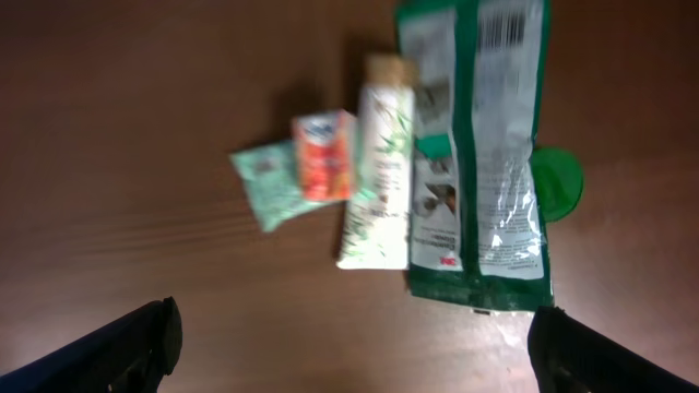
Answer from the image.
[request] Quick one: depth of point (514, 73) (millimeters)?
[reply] 264 mm.
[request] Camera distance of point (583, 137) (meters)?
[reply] 0.372 m.
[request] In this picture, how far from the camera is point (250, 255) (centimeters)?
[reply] 37.7 cm.
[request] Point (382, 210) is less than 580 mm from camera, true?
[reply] Yes.
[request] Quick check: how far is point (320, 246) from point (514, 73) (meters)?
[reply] 0.241 m.
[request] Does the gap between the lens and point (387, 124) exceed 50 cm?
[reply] No.
